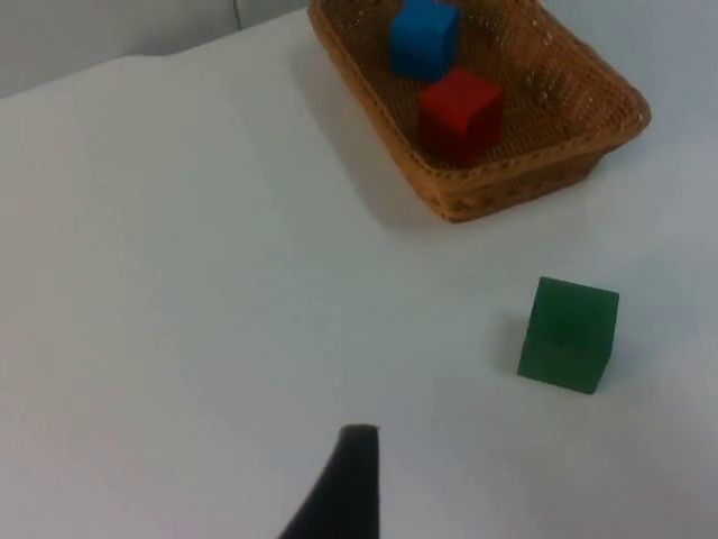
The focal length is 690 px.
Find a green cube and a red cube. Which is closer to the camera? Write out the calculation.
Green cube: pixel (572, 326), depth ≈ 42.1 cm
Red cube: pixel (462, 107), depth ≈ 53.8 cm
Depths: 42.1 < 53.8
Closer: green cube
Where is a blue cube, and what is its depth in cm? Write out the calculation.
Position in the image: (424, 30)
Edges: (392, 37), (458, 43)
Size in the image = √((458 − 392)² + (43 − 37)²) = 66 px
Real size ≈ 6.4 cm
Distance from the camera = focal length × real size / size in the image = 690 × 6.4 / 66 = 66.9 cm
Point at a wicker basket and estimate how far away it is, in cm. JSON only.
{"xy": [572, 109], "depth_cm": 58.6}
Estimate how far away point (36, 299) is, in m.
0.514
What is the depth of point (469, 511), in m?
0.400
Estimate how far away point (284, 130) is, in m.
0.630
